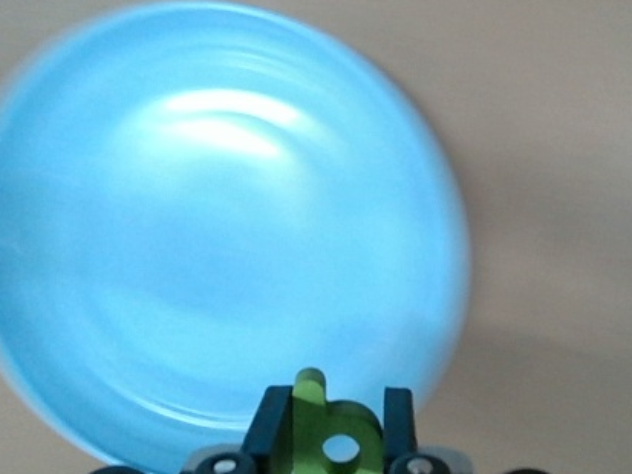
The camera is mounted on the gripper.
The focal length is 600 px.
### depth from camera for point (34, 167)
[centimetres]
25

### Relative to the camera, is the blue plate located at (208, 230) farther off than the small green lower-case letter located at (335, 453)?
Yes

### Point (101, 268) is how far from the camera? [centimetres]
27

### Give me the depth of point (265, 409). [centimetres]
15

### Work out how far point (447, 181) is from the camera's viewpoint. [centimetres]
24

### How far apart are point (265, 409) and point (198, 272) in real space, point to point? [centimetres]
12

